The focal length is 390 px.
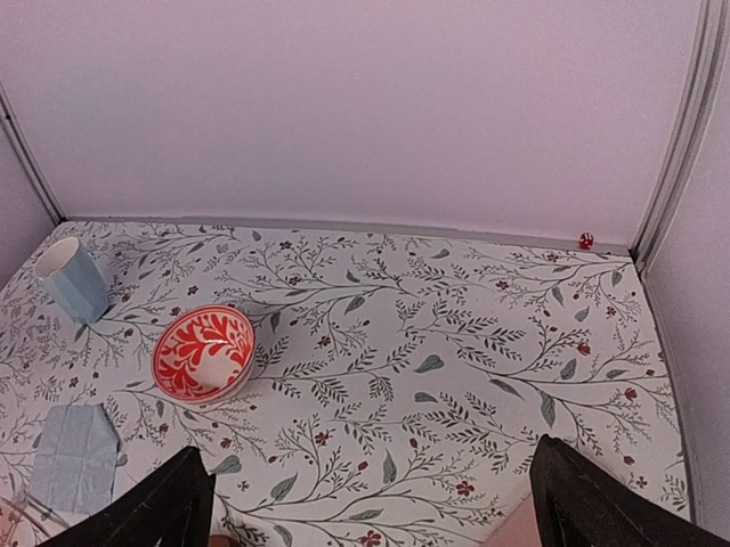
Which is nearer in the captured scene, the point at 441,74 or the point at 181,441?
the point at 181,441

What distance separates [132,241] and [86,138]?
0.226m

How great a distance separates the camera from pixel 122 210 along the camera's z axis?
68.1 centimetres

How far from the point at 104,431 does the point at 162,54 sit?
49.5 cm

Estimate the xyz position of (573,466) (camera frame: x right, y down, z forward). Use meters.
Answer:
(0.049, 0.047, 0.076)

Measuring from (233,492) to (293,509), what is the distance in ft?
0.197

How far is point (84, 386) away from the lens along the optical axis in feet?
1.277

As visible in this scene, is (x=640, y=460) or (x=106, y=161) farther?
(x=106, y=161)

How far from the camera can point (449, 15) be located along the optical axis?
1.165 feet

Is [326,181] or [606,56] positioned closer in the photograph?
[606,56]

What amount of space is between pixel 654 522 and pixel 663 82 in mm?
497

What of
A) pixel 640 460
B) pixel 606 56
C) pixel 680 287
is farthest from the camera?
pixel 680 287

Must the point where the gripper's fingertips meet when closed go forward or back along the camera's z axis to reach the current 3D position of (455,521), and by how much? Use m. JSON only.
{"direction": "forward", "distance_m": 0.179}

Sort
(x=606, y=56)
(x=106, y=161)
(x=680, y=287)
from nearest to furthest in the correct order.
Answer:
(x=606, y=56) → (x=680, y=287) → (x=106, y=161)

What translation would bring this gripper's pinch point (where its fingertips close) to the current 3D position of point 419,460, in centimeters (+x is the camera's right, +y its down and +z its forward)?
(4.5, 11.6, 22.2)

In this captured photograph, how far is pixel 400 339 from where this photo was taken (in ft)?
1.360

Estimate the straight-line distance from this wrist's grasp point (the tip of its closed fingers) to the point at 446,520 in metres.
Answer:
0.247

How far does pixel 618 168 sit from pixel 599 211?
2.89 inches

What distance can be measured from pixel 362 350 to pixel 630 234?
1.423 feet

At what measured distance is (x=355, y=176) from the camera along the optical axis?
0.531m

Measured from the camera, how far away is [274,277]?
501mm

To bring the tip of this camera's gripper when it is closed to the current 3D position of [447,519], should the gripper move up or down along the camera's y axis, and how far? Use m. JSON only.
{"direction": "down", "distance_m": 0.154}

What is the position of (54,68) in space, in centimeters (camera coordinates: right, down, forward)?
(-54.8, -35.5, 46.3)

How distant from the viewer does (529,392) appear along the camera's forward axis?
1.150 ft

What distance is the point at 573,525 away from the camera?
0.073 m

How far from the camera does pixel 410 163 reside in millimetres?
500

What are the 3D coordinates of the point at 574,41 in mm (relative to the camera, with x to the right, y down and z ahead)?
(231, -256, 339)
